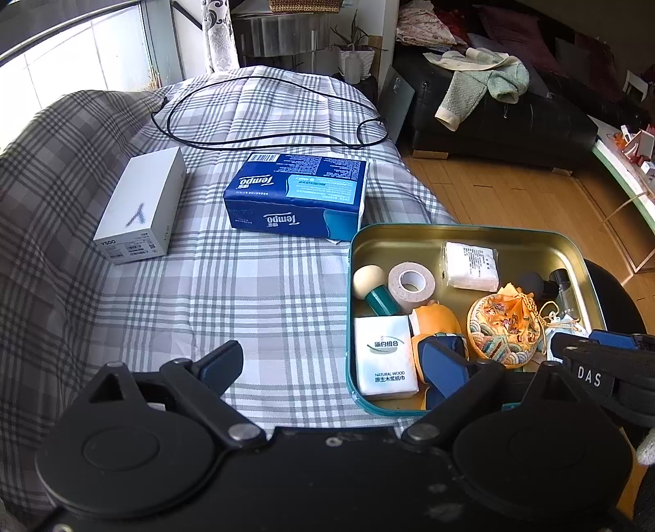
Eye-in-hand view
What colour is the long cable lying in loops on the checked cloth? The cable is black.
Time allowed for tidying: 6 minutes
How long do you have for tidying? I have 6 minutes for tidying.
At what distance from the camera does the point at <308, 60> appear? Roughly 0.833 meters.
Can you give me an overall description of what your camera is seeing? I see a surface draped in checked fabric, with boxes, a looped cable and a tray of small items resting on it. My black gripper is at the bottom of the view. Behind it are a dark sofa with a towel on it and a potted plant.
distance the white box at <141, 211> and the blue Tempo tissue pack at <299, 197> Roughly 0.200 meters.
0.1 meters: is the white box at <141, 211> farther than that from the camera? (yes/no) Yes.
Which one is closer up, the embroidered orange pouch at <506, 330> or the teal tin tray at <459, 233>? The embroidered orange pouch.
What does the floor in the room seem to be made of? The floor seems to be made of wood.
